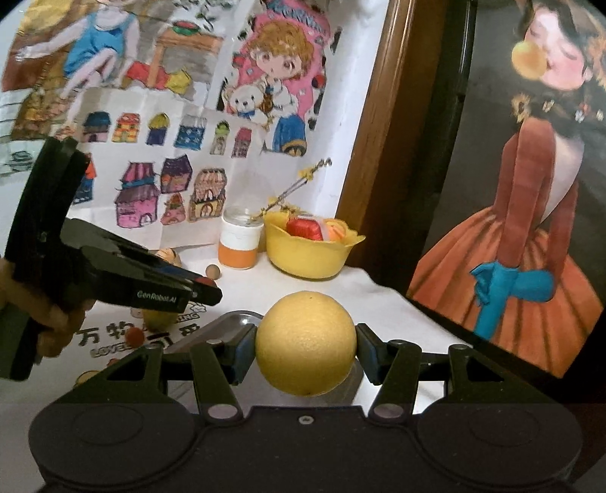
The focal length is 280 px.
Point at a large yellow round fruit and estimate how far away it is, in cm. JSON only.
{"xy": [306, 343], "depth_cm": 11.3}
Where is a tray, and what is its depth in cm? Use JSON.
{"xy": [212, 330], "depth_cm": 34.9}
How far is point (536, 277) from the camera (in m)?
0.567
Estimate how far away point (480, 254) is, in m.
0.670
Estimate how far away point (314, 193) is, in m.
0.721
